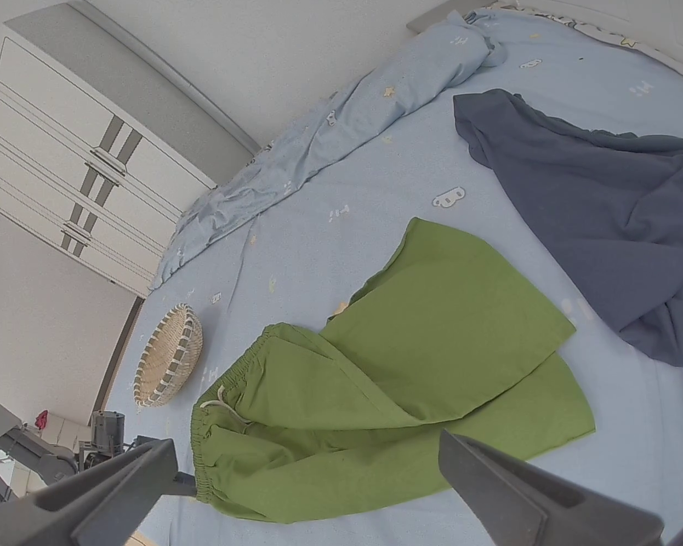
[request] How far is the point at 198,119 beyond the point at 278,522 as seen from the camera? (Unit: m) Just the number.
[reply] 1.18
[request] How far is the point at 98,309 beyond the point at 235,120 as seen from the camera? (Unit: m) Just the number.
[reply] 0.99
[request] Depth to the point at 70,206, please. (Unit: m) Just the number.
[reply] 1.37
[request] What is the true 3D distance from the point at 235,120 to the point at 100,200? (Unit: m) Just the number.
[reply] 1.00
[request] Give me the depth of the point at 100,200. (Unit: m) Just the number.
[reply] 1.38
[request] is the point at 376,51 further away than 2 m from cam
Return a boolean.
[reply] false
